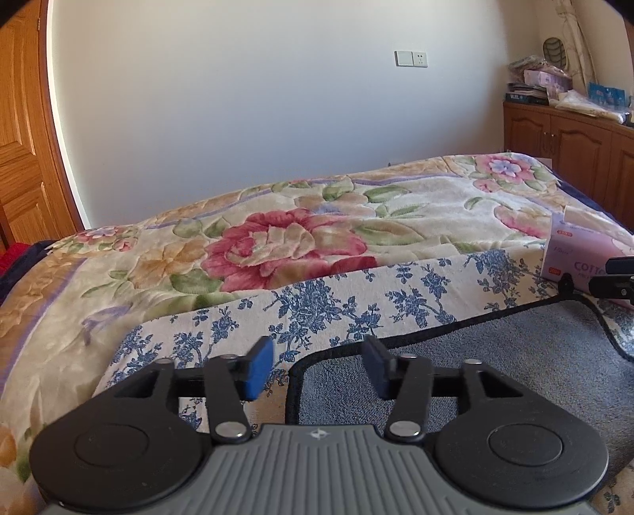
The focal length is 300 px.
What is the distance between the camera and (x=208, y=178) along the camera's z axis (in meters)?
1.35

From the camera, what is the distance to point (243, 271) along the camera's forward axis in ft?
1.36

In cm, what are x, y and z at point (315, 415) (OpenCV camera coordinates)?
(-0.3, 9.1, 17.5)

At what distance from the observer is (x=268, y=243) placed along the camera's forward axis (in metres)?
0.48

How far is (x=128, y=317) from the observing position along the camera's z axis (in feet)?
1.10

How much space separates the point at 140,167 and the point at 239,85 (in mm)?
654

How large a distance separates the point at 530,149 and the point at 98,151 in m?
2.32

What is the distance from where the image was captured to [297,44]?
1.06 meters

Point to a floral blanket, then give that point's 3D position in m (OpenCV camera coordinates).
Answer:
[277,237], at (-0.073, -0.062, 0.498)

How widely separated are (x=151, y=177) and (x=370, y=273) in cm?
144.0

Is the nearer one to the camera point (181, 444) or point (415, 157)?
point (181, 444)

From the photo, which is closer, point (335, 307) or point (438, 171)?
point (335, 307)

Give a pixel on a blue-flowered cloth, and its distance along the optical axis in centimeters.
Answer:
[356, 301], 29.5 centimeters

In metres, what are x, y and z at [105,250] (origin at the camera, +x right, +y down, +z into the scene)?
(-0.480, -0.053, 0.531)

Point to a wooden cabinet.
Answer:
(574, 138)

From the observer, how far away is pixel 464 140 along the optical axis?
1368mm

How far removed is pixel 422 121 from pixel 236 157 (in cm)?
96.5

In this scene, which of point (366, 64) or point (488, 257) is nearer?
point (488, 257)

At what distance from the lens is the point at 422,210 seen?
1.682 feet

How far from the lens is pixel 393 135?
1.34m
